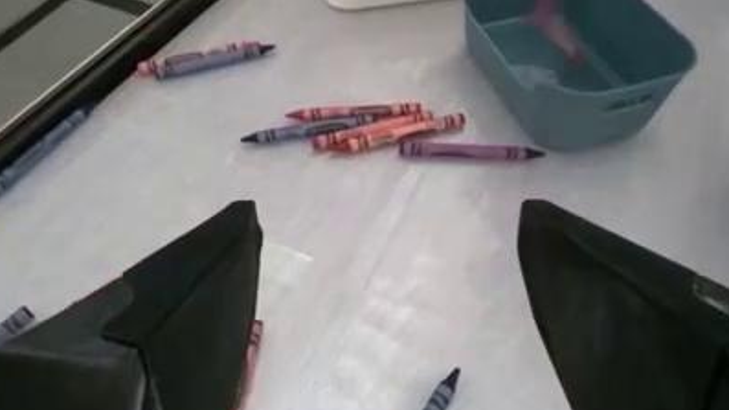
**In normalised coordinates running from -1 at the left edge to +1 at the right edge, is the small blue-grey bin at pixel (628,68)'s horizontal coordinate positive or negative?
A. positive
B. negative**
A. positive

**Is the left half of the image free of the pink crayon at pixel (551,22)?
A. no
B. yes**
B. yes

